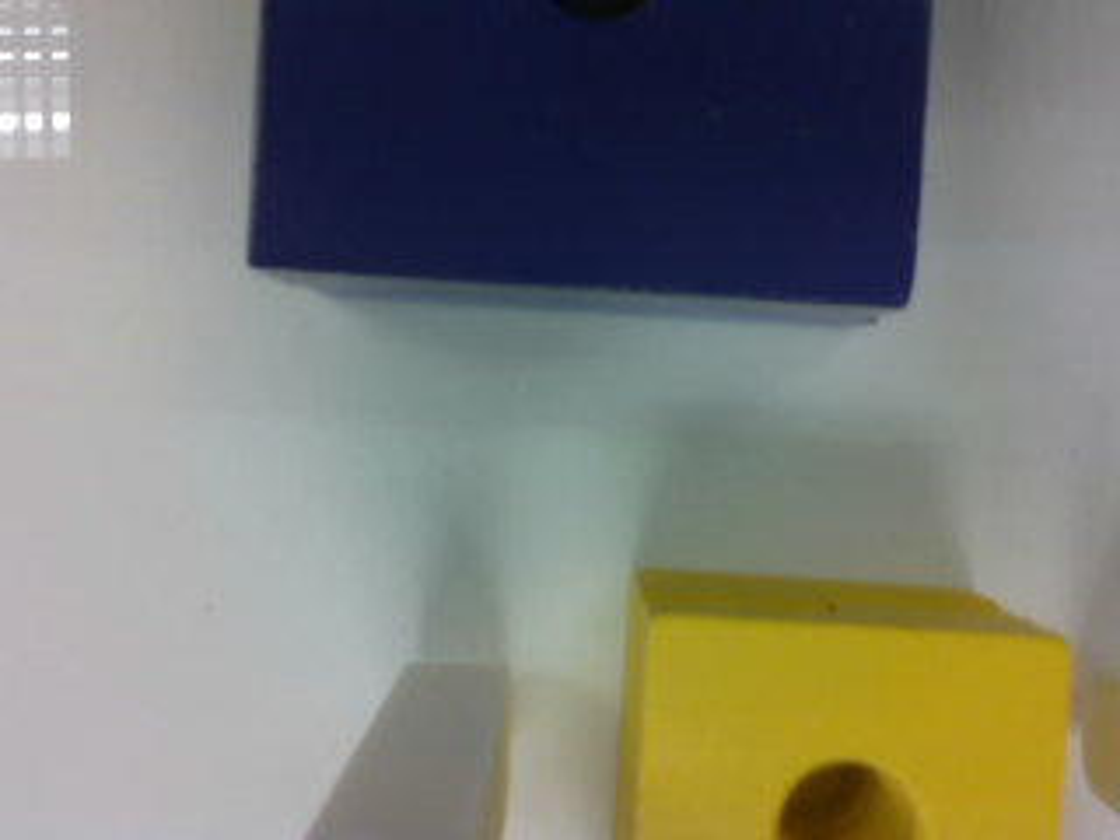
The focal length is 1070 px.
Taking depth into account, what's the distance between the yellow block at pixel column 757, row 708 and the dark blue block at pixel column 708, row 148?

2.6 in

